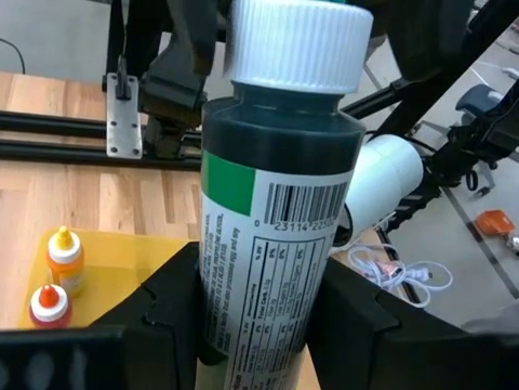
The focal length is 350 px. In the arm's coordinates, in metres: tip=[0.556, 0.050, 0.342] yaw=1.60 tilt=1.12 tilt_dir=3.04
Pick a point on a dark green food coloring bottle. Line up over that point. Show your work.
Dark green food coloring bottle: at (273, 217)
Where the gripper would land: (253, 259)
Error right in the image ~ -0.011 m (as if seen from straight overhead; perspective puts the point's pixel right of the landing spot)
Error up in the image ~ -0.019 m (as if seen from straight overhead; perspective puts the point's pixel above the landing spot)
Image right, in the arm's axes = (cos(yaw), sin(yaw)) = (cos(1.60), sin(1.60)) = (-0.029, 1.000)
Image up, in the arm's axes = (-sin(yaw), cos(yaw)) = (-1.000, -0.029)
Move = error right * image right + error up * image up = -0.011 * (-0.029, 1.000) + (-0.019) * (-1.000, -0.029) = (0.019, -0.010) m
Target = tip + move = (0.556, 0.050) + (0.019, -0.010) = (0.575, 0.040) m
Distance to move = sqrt(0.019**2 + (-0.010)**2) = 0.021 m
Lined up before the move (within 0.02 m)? 0.021 >= 0.02, so no
